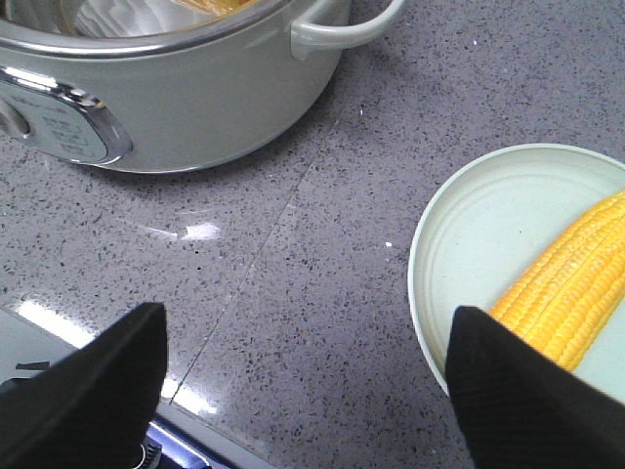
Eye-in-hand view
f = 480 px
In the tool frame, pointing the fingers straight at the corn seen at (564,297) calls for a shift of 142 millimeters to the right and 67 millimeters down.
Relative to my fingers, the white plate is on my right.
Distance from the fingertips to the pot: 152 millimeters.
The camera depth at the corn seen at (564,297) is 272 millimeters.
